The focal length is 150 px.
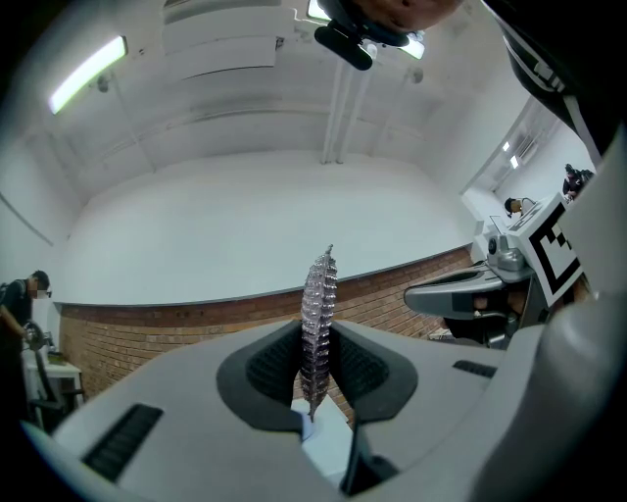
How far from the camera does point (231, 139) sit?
54.79 inches

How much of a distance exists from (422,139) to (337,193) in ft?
7.179

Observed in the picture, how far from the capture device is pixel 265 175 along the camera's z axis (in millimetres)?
1410

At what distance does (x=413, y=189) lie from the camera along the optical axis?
1.702 m

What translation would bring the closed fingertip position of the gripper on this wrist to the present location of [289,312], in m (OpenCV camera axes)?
(-0.146, 0.381, 0.827)

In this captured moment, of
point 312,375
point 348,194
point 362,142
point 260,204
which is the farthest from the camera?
point 362,142

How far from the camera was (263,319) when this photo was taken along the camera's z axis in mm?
889

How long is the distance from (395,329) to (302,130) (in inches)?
88.55

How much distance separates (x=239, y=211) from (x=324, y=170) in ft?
3.470

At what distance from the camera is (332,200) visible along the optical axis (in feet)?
4.373

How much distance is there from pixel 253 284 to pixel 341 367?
874 mm

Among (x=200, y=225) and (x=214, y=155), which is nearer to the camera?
(x=200, y=225)

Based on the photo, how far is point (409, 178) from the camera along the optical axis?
6.049ft

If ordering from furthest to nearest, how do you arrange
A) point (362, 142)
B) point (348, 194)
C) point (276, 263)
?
point (362, 142)
point (348, 194)
point (276, 263)

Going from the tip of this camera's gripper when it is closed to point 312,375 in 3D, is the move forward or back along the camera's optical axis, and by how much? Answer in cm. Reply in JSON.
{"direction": "back", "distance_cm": 1.9}

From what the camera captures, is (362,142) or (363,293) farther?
(362,142)

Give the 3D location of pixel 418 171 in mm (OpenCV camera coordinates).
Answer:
(1926, -1354, 2106)

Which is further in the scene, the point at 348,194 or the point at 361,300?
the point at 348,194

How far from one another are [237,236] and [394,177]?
2.045 metres

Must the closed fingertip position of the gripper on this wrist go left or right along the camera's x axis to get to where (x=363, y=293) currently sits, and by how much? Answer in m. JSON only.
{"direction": "right", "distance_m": 0.401}

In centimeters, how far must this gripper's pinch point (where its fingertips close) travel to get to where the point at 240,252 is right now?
97.5

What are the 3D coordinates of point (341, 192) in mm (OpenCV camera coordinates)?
(313, -548, 1412)

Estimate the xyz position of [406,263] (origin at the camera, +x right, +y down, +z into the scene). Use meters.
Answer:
(0.794, 0.132, 1.097)

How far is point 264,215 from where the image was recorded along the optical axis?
1.146 meters

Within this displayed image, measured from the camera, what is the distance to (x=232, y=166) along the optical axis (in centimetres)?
144.9

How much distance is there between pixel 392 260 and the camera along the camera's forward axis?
1079 mm

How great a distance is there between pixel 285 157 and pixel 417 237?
1.731m
